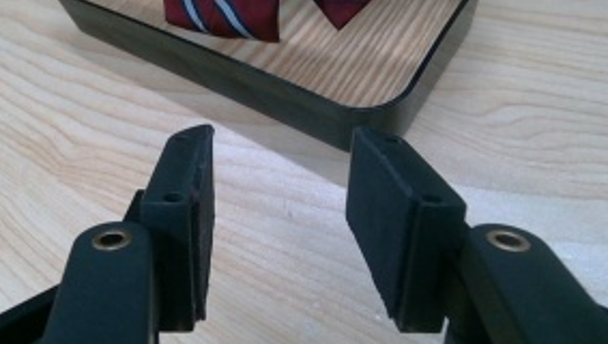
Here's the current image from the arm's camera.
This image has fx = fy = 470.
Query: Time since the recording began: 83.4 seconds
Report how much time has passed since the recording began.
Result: 83.4 seconds
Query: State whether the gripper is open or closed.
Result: It is open.
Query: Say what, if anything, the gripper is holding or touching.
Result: The gripper isn't holding anything.
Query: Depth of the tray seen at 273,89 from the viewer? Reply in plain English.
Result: From the viewpoint of this photo, the tray seen at 273,89 is 17.7 centimetres away.
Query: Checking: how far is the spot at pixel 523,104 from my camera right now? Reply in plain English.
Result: Seen from the camera, the spot at pixel 523,104 lies at a depth of 19.2 centimetres.
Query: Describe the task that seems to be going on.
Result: The gripper may be about to pick up or arrange the dark red fabric on the tray, but the photo doesn't make this certain.
